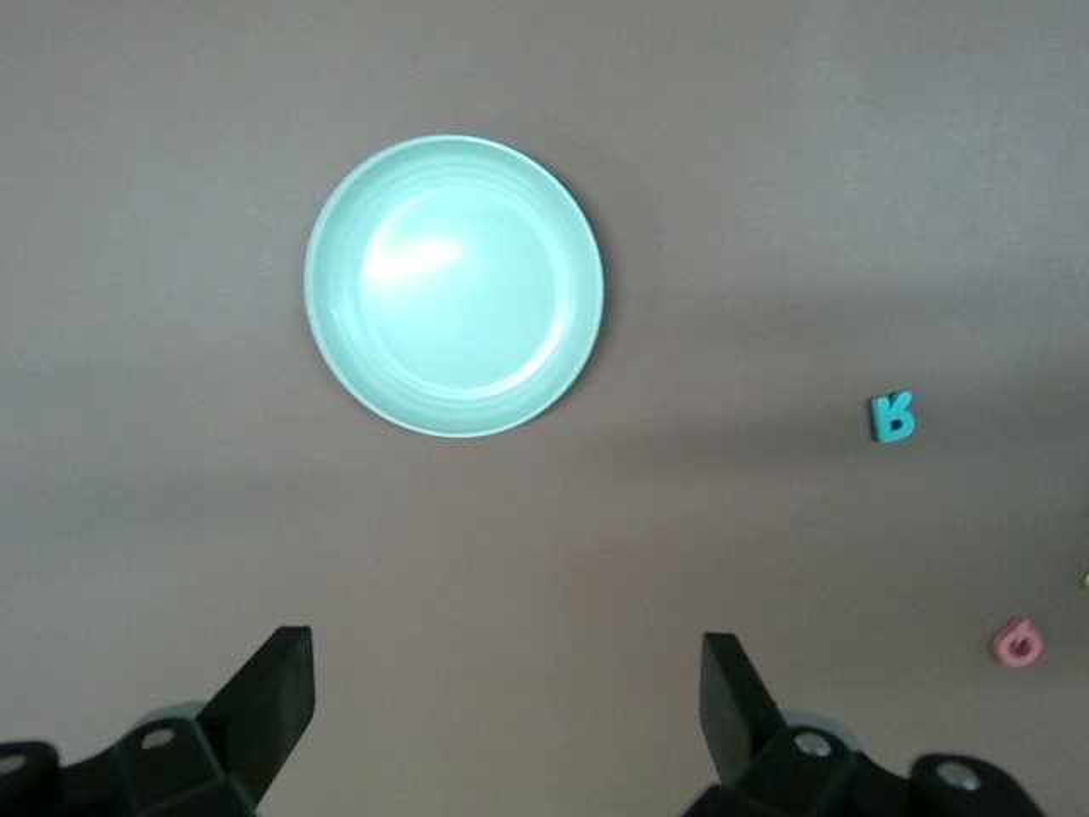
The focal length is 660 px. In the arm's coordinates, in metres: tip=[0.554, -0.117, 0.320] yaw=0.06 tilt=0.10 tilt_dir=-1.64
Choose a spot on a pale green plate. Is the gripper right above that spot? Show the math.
Pale green plate: at (455, 288)
Going straight down, the gripper lands at: (541, 419)
Gap right in the picture ~ -0.058 m
Gap up in the picture ~ 0.096 m
Picture right, in the arm's axes = (cos(yaw), sin(yaw)) = (cos(0.06), sin(0.06)) = (0.998, 0.060)
Picture up, in the arm's axes = (-sin(yaw), cos(yaw)) = (-0.060, 0.998)
Move = gap right * picture right + gap up * picture up = -0.058 * (0.998, 0.060) + 0.096 * (-0.060, 0.998) = (-0.064, 0.092) m
Goal = tip + move = (0.554, -0.117) + (-0.064, 0.092) = (0.490, -0.025) m
Distance to move = sqrt((-0.064)**2 + 0.092**2) = 0.112 m
Lined up (within 0.02 m)? 0.112 >= 0.02, so no
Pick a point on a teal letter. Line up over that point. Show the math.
Teal letter: at (890, 417)
Going straight down, the gripper lands at: (541, 419)
Gap right in the picture ~ 0.254 m
Gap up in the picture ~ -0.001 m
Picture right, in the arm's axes = (cos(yaw), sin(yaw)) = (cos(0.06), sin(0.06)) = (0.998, 0.060)
Picture up, in the arm's axes = (-sin(yaw), cos(yaw)) = (-0.060, 0.998)
Move = gap right * picture right + gap up * picture up = 0.254 * (0.998, 0.060) + (-0.001) * (-0.060, 0.998) = (0.254, 0.014) m
Goal = tip + move = (0.554, -0.117) + (0.254, 0.014) = (0.808, -0.103) m
Distance to move = sqrt(0.254**2 + 0.014**2) = 0.254 m
Already lined up (within 0.02 m)? 0.254 >= 0.02, so no
